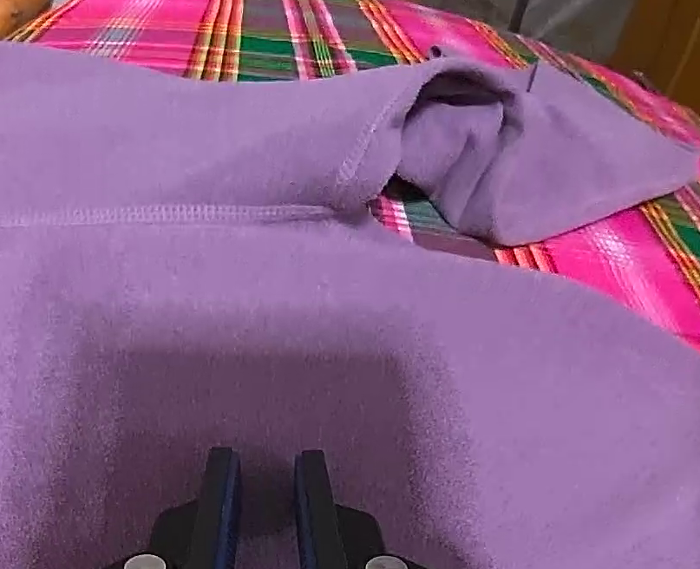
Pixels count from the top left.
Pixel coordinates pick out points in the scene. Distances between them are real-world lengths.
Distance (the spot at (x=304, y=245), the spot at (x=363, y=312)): 2.9 cm
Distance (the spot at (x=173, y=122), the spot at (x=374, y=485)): 15.8 cm
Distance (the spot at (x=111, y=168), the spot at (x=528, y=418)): 16.6 cm
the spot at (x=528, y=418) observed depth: 15.2 cm
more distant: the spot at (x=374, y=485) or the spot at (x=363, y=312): the spot at (x=363, y=312)
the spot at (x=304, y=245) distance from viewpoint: 17.0 cm
